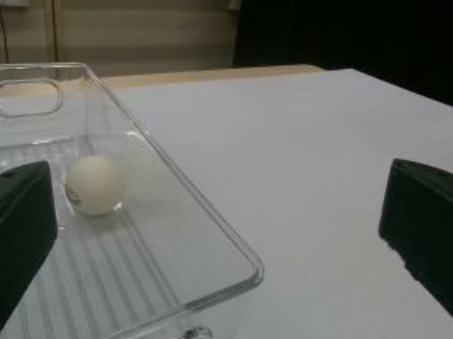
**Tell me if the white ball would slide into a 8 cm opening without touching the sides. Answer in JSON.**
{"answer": true}

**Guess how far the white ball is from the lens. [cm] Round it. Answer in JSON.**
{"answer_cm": 23}

